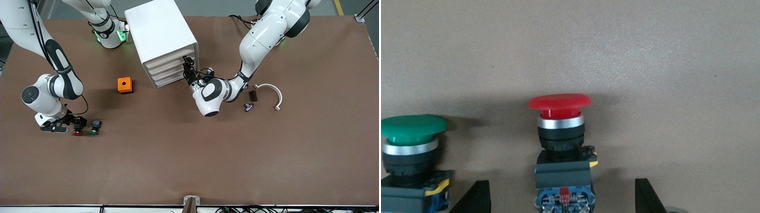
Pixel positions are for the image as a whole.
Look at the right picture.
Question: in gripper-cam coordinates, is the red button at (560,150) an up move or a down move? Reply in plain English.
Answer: Should be up.

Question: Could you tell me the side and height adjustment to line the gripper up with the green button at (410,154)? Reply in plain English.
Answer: 91 millimetres to the left and 25 millimetres up, then it's aligned.

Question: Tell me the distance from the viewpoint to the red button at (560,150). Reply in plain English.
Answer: 156 millimetres from the camera.

